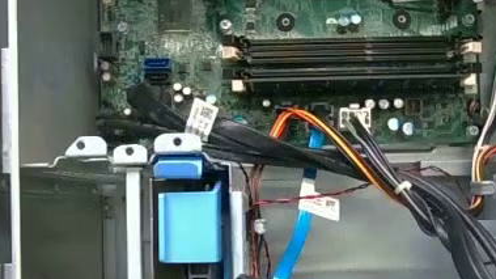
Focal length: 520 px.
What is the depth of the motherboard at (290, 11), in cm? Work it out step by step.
Actual size ≈ 24.5 cm
Edge pixels: (100, 11), (478, 11)
Apparent size = 478 - 100 = 378 px
Depth = focal length · actual size / apparent size = 520 · 24.5 / 378 = 33.7 cm
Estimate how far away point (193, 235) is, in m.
0.19
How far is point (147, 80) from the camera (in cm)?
33.0
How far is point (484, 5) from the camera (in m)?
0.35
